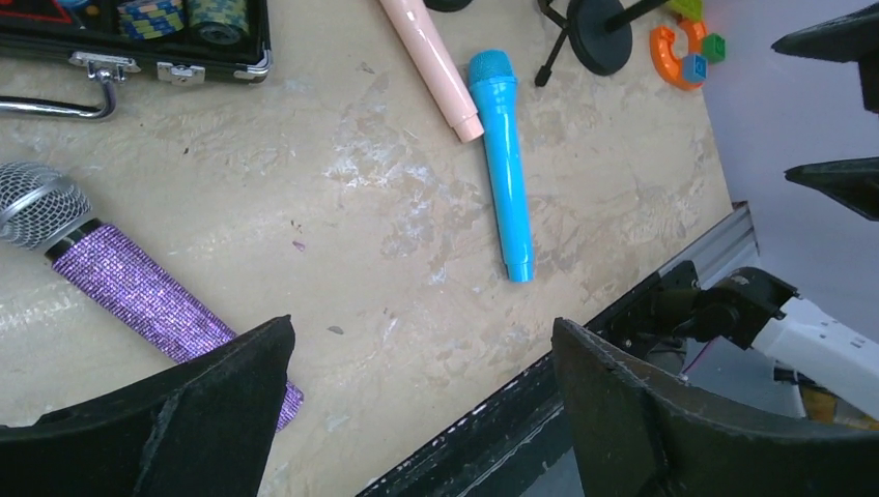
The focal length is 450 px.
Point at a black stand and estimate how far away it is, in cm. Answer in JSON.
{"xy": [596, 28], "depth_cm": 54.8}
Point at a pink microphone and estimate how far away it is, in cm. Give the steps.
Position in the image: (410, 21)
Opposite edges: (421, 73), (450, 57)
Span in the image = √((450 - 421)² + (73 - 57)²) = 33 px
Physical span ≈ 3.1 cm
Distance = focal length × physical span / span in the image = 450 × 3.1 / 33 = 42.3 cm
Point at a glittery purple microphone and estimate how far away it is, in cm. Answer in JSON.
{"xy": [50, 225], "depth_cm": 25.4}
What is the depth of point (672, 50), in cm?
63.7
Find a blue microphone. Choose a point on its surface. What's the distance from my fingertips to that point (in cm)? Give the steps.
Where the fingertips would meet: at (422, 325), depth ≈ 14.8 cm
Blue microphone: at (492, 82), depth ≈ 42.8 cm
Forward = object depth - fingertip depth = 42.8 - 14.8 = 28.0 cm
Right of the fingertips ≈ 5.3 cm
Down from the fingertips ≈ -18.8 cm
Straight-line distance = √(forward² + right² + down²) = √(28.0² + 5.3² + (-18.8)²) = 34.1 cm
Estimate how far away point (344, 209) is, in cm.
39.2
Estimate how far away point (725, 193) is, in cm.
72.1
